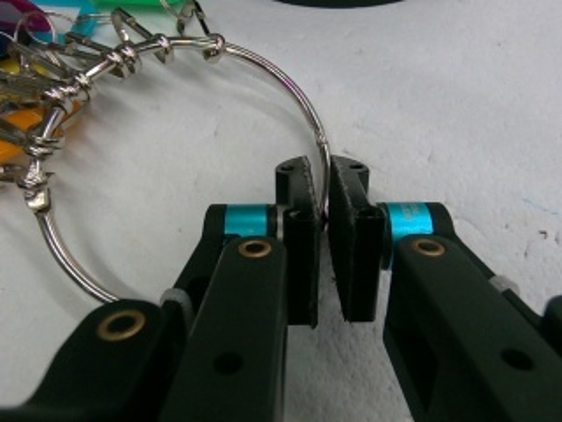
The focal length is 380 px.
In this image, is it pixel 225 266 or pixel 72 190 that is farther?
pixel 72 190

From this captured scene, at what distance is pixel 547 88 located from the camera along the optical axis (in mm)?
127

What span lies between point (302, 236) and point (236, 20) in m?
0.107

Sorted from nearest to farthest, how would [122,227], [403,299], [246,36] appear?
[403,299], [122,227], [246,36]

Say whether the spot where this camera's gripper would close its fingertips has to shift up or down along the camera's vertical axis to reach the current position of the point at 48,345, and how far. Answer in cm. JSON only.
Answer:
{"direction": "down", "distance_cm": 2.9}

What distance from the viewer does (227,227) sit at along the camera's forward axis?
0.082m

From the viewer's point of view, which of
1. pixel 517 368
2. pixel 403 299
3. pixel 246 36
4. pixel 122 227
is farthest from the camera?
pixel 246 36

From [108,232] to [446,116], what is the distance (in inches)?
4.46

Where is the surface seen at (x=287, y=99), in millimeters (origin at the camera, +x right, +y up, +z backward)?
(2, 38, -131)

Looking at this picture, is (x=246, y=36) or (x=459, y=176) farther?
(x=246, y=36)

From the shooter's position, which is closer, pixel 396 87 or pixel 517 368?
pixel 517 368

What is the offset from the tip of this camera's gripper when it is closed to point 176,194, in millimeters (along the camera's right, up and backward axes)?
(-43, 12, -6)

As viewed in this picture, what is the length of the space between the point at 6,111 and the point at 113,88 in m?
0.035

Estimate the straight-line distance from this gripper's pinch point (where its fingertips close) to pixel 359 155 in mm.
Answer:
29

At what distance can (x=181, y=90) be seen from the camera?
0.442 ft

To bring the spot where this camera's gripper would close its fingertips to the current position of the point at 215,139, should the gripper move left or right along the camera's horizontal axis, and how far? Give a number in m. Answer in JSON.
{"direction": "left", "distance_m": 0.032}

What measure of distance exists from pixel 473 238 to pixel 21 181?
12.8 cm

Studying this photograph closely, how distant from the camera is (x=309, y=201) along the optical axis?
8.4 centimetres

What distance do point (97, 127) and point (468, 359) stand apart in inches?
5.05

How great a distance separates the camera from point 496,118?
12.3 cm

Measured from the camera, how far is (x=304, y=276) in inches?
3.18

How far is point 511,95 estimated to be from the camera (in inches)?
4.99

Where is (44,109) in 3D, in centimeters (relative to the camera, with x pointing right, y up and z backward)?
(-7.0, 3.0, -11.4)

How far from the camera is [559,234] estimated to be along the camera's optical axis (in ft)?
0.348

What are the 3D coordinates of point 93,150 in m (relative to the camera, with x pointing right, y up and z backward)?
(-0.062, 0.020, -0.127)

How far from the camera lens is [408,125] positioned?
12.4cm

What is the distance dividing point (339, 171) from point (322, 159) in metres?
0.026
